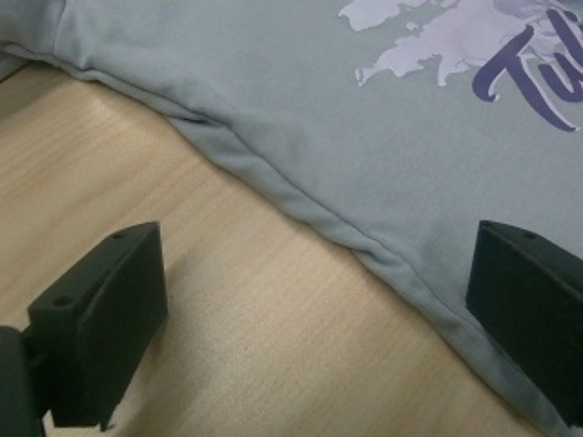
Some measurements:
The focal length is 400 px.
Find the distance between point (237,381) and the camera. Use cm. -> Maybe 9 cm.
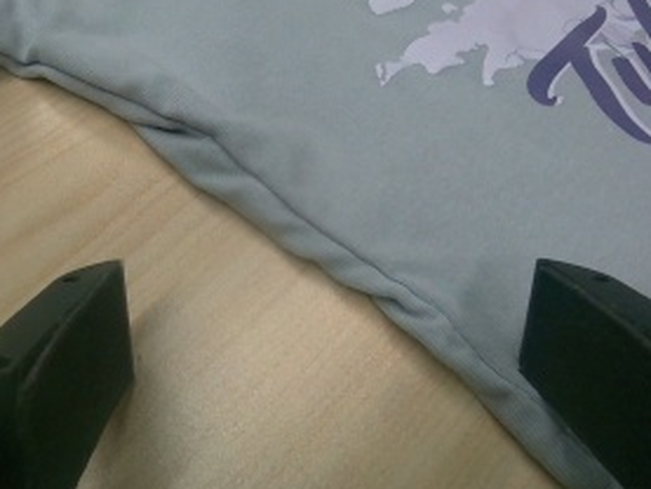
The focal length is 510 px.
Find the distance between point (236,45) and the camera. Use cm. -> Maybe 14 cm.
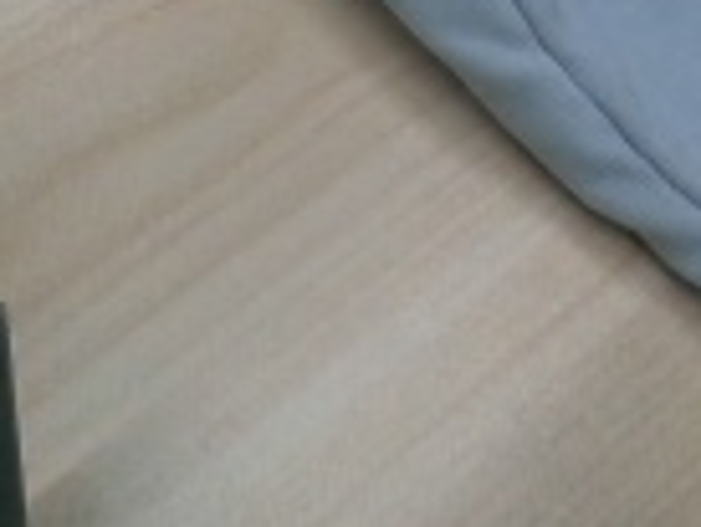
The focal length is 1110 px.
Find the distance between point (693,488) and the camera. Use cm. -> Maybe 12 cm.
